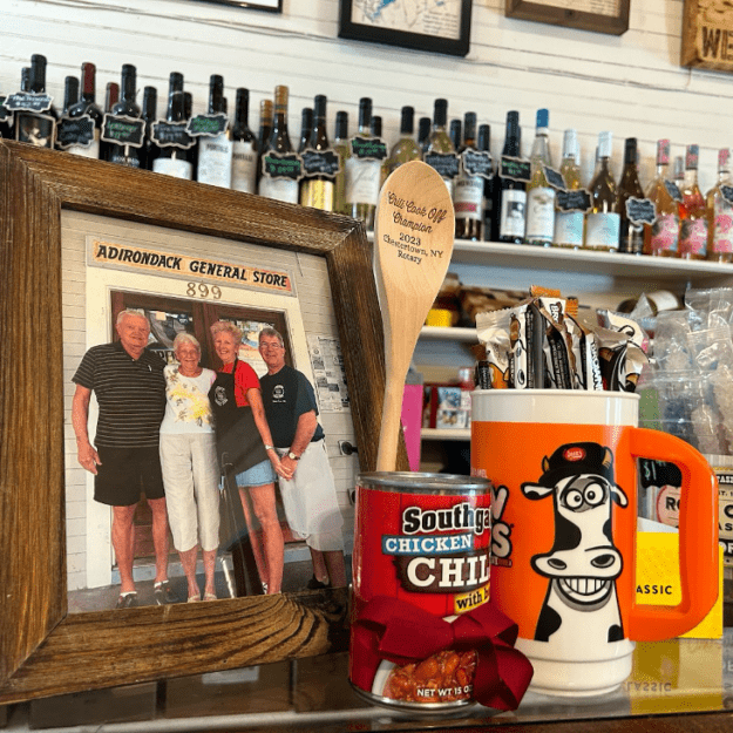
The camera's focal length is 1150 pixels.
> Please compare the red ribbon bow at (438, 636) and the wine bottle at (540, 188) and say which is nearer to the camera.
red ribbon bow
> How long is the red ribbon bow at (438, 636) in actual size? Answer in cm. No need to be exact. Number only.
10
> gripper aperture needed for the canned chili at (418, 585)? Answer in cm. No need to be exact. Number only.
7
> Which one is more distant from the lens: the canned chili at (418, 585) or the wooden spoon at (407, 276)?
wooden spoon
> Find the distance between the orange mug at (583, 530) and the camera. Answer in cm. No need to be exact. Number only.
67
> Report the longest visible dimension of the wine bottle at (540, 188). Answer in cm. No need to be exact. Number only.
27
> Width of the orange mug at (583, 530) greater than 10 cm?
yes
